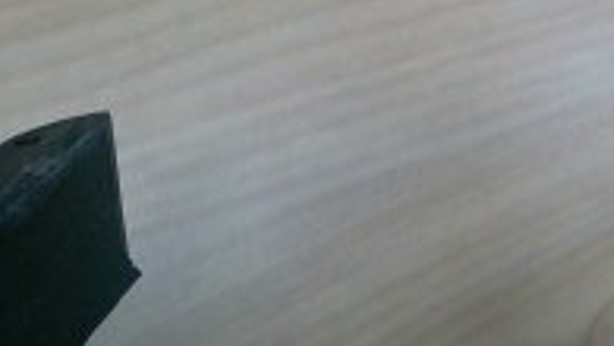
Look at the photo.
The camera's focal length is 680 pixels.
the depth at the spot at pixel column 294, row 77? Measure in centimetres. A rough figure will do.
15 centimeters
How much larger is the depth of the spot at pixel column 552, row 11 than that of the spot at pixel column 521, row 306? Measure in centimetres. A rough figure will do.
3 centimeters
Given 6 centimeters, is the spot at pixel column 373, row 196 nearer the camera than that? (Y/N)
N
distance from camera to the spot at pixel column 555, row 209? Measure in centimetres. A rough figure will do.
13 centimeters
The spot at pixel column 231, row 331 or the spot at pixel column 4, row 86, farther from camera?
the spot at pixel column 4, row 86
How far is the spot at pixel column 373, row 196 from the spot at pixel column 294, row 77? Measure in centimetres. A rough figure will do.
3 centimeters
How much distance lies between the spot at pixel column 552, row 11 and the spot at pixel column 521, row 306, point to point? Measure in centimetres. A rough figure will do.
7 centimeters
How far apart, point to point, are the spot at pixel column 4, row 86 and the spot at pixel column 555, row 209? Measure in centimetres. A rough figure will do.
12 centimeters
